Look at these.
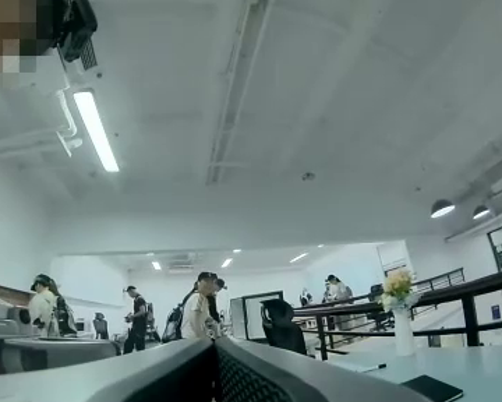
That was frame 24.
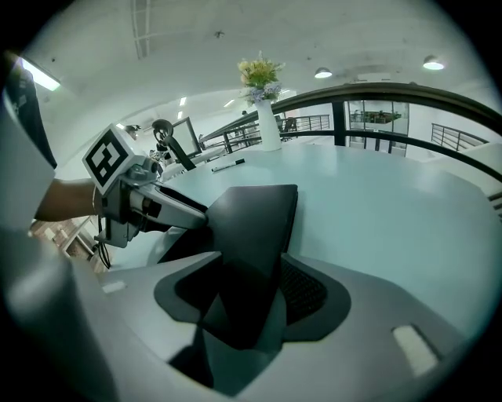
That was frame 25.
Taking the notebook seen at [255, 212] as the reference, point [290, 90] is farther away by 3.45 m.
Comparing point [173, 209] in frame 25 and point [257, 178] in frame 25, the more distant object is point [257, 178] in frame 25.
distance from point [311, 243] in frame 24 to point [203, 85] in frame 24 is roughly 3.18 m
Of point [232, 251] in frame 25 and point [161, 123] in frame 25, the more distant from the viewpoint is point [161, 123] in frame 25.
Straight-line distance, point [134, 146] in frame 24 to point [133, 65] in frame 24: 1.29 m.
